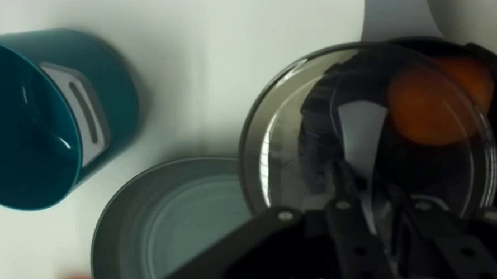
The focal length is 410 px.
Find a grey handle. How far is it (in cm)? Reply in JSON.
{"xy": [75, 88], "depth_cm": 23.5}
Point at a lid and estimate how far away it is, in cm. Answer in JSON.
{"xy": [363, 106], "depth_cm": 17.7}
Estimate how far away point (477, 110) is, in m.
0.183
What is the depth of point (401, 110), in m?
0.185
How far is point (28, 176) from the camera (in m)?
0.307
